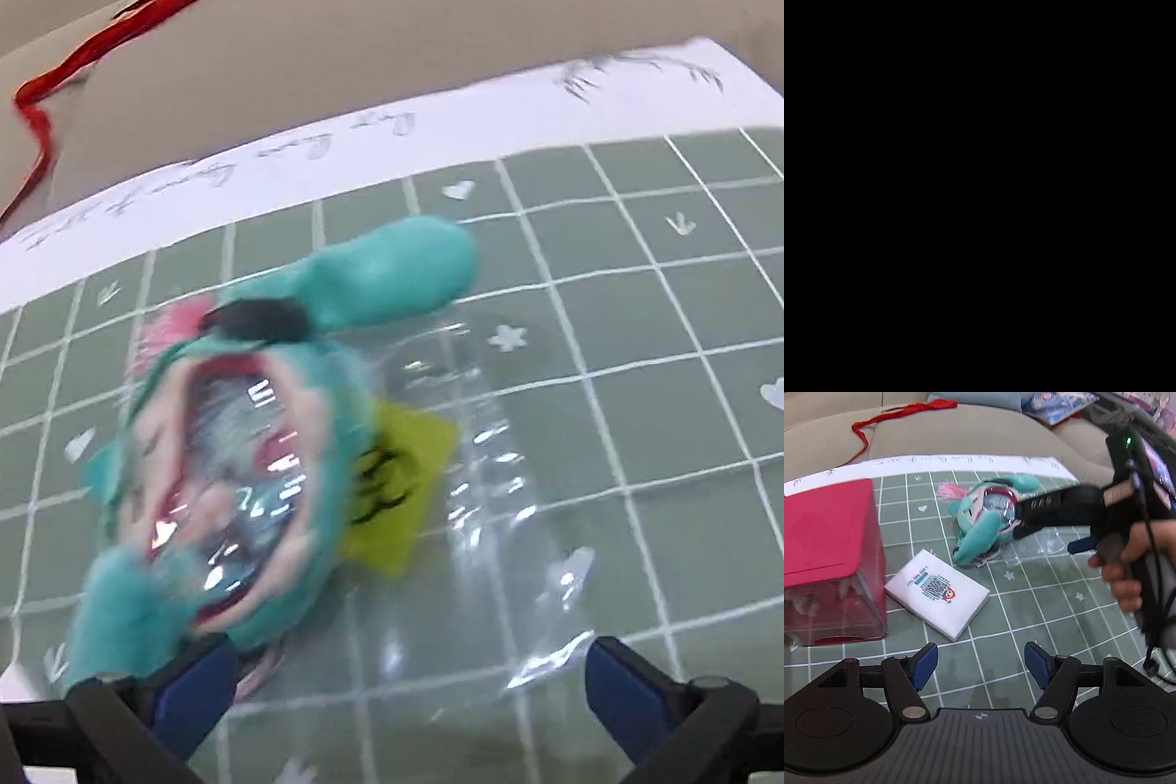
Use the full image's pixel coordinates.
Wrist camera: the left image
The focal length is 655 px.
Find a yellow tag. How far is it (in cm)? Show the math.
Pixel: (401, 471)
Edge pixels: (367, 568), (422, 409)
Span in pixels = sqrt((422 - 367)^2 + (568 - 409)^2) = 168 px
Real span ≈ 4.5 cm
Distance from the camera = focal length * real span / span in pixels = 655 * 4.5 / 168 = 17.5 cm
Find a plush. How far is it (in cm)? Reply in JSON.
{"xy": [242, 462], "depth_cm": 17.9}
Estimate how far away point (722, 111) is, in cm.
29.4
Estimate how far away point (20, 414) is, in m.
0.28
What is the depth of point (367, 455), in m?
0.18
